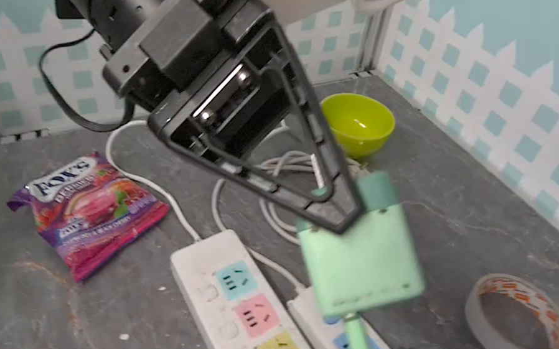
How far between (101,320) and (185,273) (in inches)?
3.71

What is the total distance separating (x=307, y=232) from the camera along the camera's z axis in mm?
168

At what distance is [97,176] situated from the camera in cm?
52.0

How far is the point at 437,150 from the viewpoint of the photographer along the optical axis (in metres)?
0.69

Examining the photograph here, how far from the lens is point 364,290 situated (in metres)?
0.16

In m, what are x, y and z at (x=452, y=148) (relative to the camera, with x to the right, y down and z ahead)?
(0.274, -0.042, 0.697)

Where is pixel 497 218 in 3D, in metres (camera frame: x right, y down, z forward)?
(0.289, 0.052, 0.596)

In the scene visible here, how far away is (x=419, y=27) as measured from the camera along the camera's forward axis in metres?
0.78

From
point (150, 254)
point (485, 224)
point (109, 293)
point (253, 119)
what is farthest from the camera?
point (485, 224)

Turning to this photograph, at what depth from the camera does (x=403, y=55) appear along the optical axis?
831mm

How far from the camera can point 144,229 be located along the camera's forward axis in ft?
1.62

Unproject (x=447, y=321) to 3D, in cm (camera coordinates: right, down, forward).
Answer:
(17.7, 14.4, 47.6)

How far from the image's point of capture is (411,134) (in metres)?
0.71

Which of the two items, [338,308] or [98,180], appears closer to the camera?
[338,308]

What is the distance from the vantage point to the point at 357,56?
0.91m

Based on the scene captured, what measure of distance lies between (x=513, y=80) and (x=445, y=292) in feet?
1.09

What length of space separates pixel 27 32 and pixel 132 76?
55.4 centimetres

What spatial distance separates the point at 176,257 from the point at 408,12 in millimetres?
616

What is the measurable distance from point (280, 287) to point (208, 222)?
12.0 centimetres

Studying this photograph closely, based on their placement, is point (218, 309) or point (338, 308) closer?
point (338, 308)

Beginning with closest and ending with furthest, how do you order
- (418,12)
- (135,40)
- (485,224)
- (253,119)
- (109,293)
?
1. (135,40)
2. (253,119)
3. (109,293)
4. (485,224)
5. (418,12)

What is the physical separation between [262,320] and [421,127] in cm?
45.7
